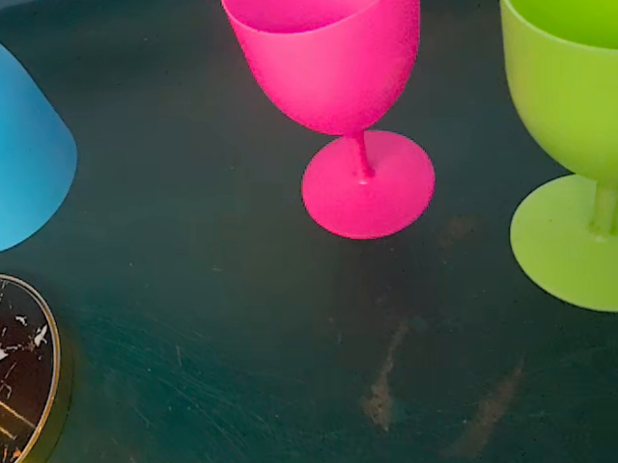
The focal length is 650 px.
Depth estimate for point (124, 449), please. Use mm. about 375 millimeters
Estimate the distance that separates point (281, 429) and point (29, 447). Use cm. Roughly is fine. about 15 centimeters
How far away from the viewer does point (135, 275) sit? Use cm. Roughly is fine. about 44 centimeters
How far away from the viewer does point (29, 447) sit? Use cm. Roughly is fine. about 36 centimeters
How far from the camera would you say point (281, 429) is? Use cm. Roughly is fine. about 37 centimeters
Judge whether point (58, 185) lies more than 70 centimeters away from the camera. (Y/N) N
